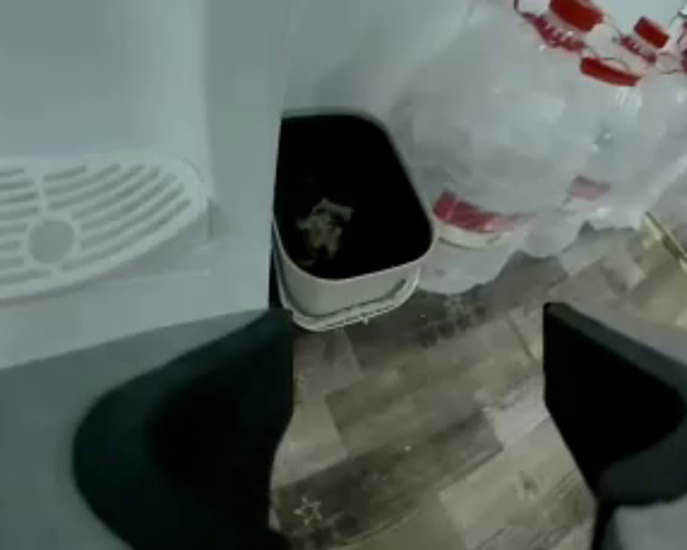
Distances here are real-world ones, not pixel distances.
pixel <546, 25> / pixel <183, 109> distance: 39.3 cm.
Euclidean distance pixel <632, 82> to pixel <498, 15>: 18.4 cm.
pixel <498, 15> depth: 32.7 cm.
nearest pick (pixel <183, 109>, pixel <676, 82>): Pixel <183, 109>.
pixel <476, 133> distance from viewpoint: 33.5 cm.
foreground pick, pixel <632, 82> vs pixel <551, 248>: Pixel <632, 82>.
